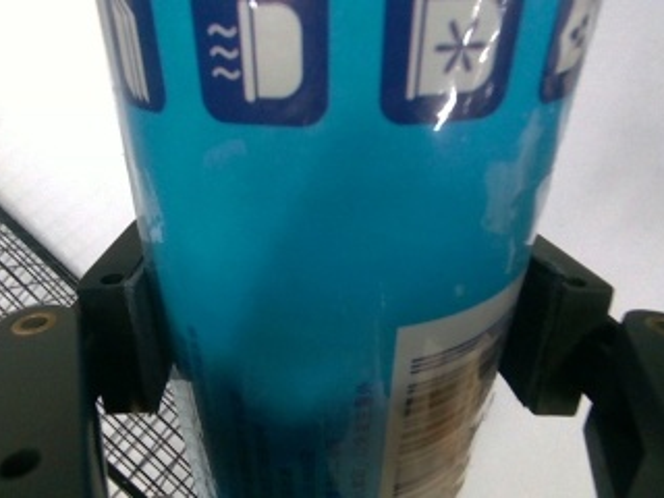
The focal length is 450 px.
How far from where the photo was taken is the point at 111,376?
0.250 ft

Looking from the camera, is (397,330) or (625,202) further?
(625,202)

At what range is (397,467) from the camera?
79 millimetres

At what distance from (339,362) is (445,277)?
19mm

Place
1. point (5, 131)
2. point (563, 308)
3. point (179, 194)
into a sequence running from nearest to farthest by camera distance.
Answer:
point (179, 194), point (563, 308), point (5, 131)

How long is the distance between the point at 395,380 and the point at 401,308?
1.3cm

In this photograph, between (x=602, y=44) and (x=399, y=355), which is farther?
(x=602, y=44)

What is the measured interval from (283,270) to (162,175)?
21 millimetres

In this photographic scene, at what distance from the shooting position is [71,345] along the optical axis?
0.064 m

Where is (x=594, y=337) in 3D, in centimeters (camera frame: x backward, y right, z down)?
(-8.3, 4.6, 1.6)

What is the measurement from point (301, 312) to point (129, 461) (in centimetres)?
27.3

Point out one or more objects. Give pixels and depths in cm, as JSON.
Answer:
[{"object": "blue package", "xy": [322, 239], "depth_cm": 5.8}]

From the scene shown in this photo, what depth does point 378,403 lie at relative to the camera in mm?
71

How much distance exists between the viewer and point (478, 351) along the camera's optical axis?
0.248 feet

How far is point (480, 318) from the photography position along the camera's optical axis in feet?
0.235

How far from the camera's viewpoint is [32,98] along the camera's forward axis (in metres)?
0.259

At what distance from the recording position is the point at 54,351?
6.3 cm

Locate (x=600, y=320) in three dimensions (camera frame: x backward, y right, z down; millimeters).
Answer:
(-82, 47, 13)
